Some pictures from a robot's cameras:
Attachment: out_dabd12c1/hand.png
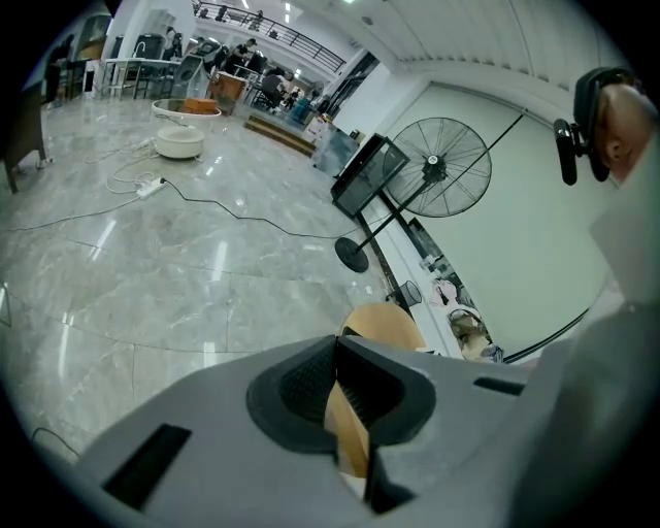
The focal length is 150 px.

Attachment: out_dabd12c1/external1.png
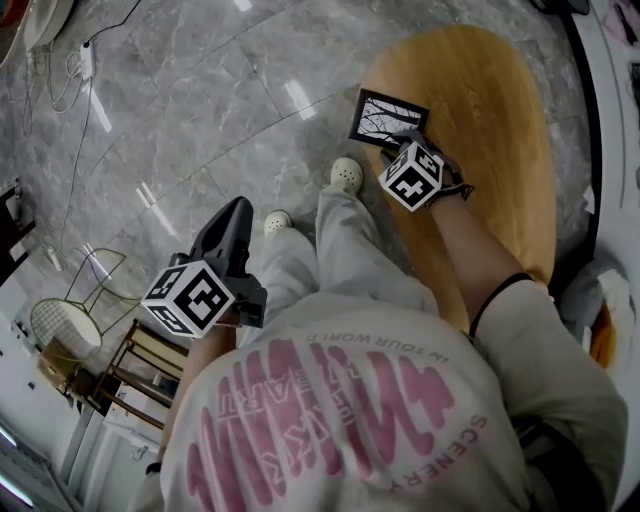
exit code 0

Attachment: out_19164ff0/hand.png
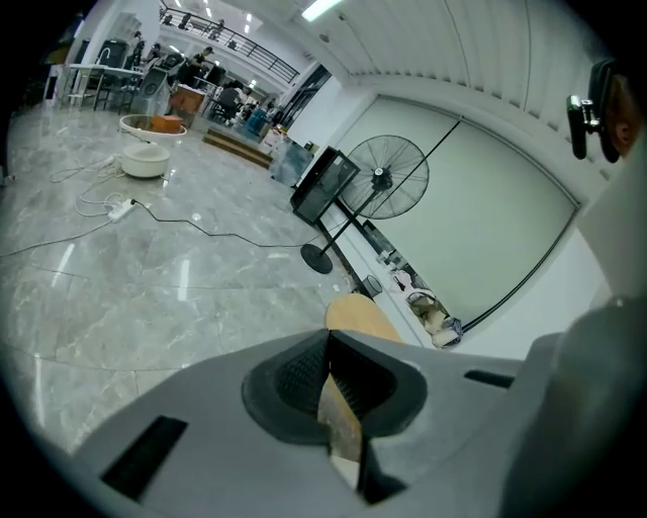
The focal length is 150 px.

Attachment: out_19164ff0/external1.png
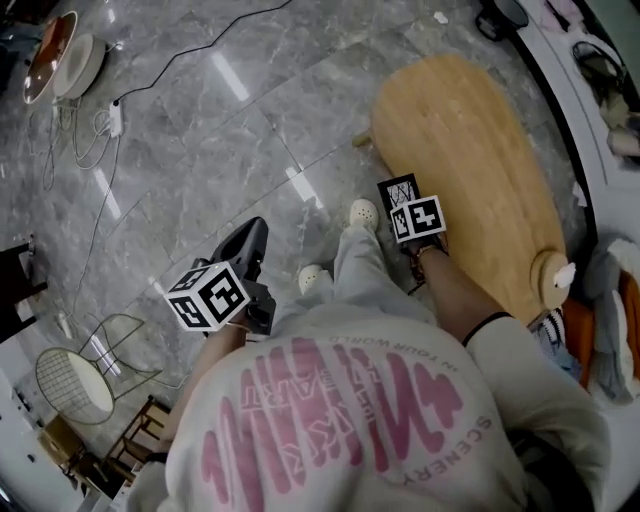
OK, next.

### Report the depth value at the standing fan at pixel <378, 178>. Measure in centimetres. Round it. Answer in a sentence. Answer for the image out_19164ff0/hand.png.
It's about 115 cm away.

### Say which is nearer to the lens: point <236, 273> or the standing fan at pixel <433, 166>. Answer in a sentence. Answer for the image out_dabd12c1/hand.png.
It's point <236, 273>.

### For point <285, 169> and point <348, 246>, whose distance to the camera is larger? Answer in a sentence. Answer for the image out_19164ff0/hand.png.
Point <285, 169> is further.

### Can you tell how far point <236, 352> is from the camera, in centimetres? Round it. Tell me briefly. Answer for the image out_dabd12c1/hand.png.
55 cm, roughly.

